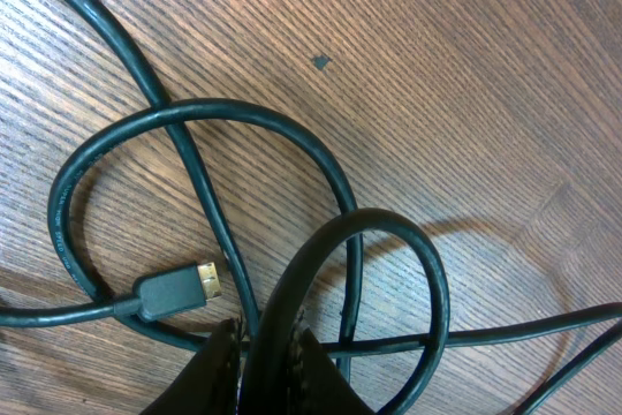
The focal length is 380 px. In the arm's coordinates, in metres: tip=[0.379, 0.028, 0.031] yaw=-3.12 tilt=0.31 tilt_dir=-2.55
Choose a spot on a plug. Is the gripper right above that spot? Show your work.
Plug: pixel (173, 292)
Where the gripper would land: (264, 340)
Offset right in the image ≈ -0.022 m
Offset up in the image ≈ -0.003 m
Image right, in the arm's axes = (cos(yaw), sin(yaw)) = (cos(-3.12), sin(-3.12)) = (-1.000, -0.022)
Image up, in the arm's axes = (-sin(yaw), cos(yaw)) = (0.022, -1.000)
Move = offset right · image right + offset up · image up = -0.022 · (-1.000, -0.022) + (-0.003) · (0.022, -1.000) = (0.022, 0.003) m
Target = tip + move = (0.379, 0.028) + (0.022, 0.003) = (0.401, 0.031) m
Length of the move = √(0.022² + 0.003²) = 0.022 m
Lined up (within 0.02 m)? 0.022 ≥ 0.02, so no
